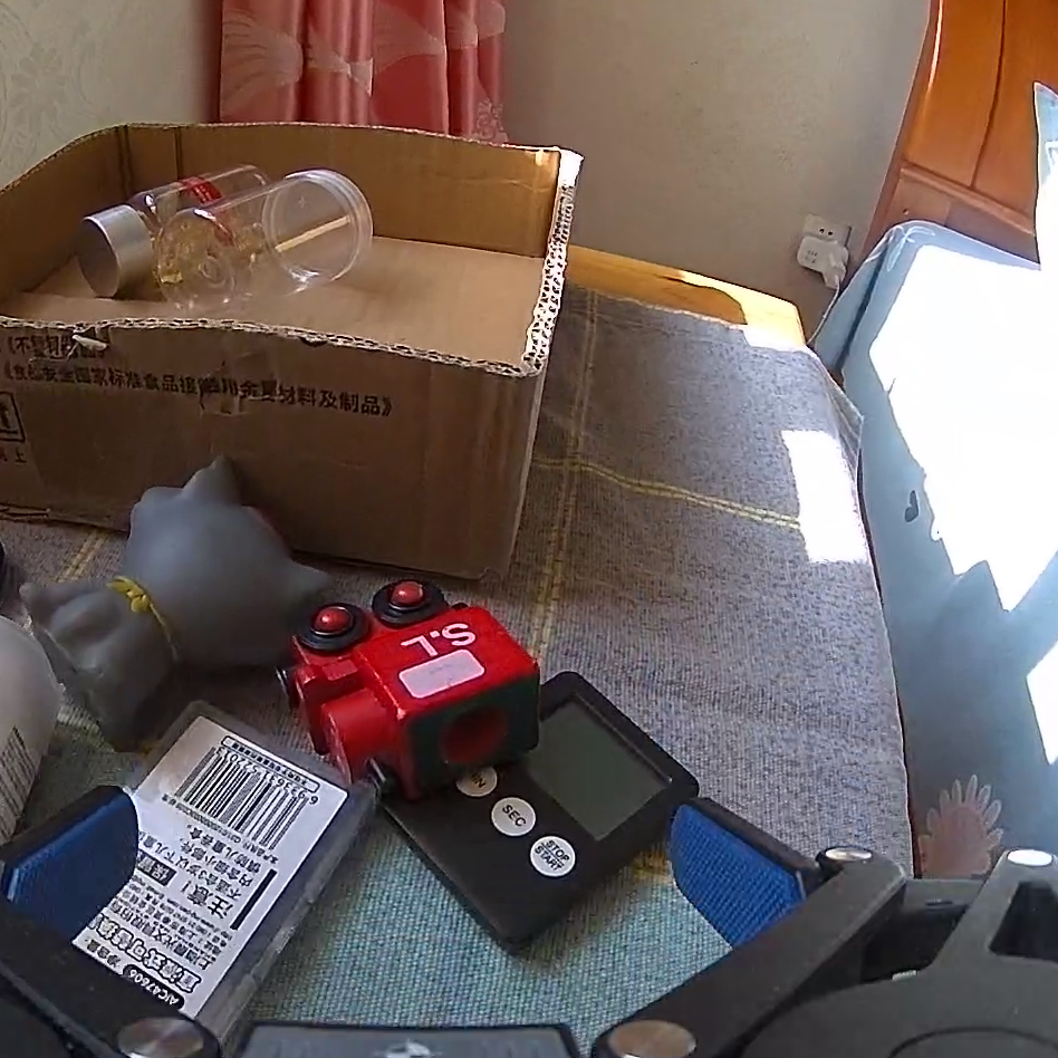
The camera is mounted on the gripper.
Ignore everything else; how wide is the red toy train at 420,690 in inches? 2.2 inches.
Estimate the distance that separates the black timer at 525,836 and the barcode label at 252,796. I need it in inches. 2.6 inches.
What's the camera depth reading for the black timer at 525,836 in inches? 7.6 inches.
